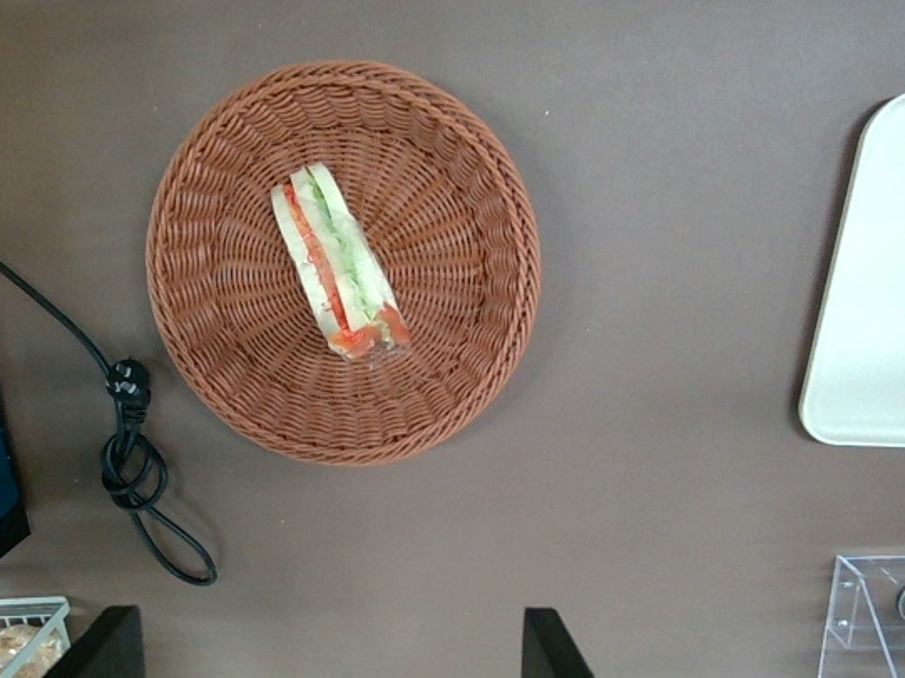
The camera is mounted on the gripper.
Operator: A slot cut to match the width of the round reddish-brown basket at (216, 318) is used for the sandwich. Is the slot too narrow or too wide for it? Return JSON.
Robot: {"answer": "too wide"}
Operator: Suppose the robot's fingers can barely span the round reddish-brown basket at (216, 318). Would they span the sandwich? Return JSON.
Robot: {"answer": "yes"}
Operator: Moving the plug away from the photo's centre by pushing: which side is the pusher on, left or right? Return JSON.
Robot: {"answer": "right"}
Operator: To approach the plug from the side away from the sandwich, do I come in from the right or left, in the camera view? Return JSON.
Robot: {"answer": "left"}
